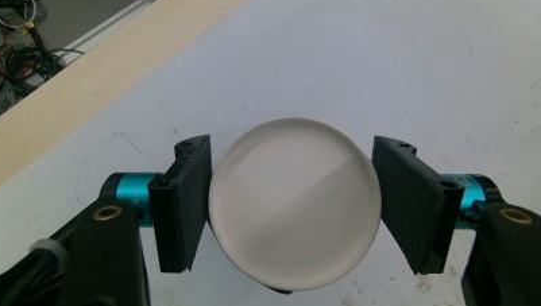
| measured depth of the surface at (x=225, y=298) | 26.8 cm |
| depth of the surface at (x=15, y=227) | 27.0 cm |
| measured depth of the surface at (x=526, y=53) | 31.2 cm |
